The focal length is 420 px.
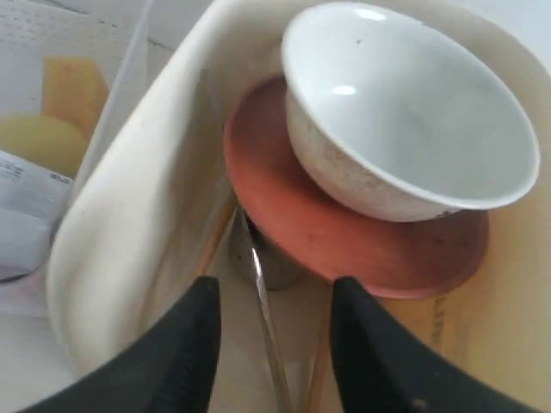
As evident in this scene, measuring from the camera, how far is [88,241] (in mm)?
143

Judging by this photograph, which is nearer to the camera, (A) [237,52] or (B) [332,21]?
(B) [332,21]

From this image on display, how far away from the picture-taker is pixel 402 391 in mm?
66

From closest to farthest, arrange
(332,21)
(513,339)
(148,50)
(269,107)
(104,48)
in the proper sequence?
(513,339) → (332,21) → (269,107) → (104,48) → (148,50)

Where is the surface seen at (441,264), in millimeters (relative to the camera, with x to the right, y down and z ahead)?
(74, 33, 188)

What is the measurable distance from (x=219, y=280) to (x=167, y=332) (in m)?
0.195

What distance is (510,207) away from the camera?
208mm

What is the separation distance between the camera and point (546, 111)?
8.54 inches

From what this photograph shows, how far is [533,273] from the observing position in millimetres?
179

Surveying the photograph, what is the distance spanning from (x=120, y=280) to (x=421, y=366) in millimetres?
128

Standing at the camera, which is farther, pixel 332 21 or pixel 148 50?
pixel 148 50

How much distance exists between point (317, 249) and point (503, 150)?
9.4 centimetres

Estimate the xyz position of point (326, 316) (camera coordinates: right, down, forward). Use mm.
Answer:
(35, 83, 278)

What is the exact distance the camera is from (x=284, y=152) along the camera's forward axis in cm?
20.3

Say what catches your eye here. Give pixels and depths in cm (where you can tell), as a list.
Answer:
- metal knife (263, 319): 27.2 cm
- terracotta plate (344, 232): 18.3 cm
- bowl (412, 129)

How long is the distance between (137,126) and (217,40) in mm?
75

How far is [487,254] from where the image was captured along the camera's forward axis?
8.18 inches

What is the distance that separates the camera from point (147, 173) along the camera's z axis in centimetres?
17.9
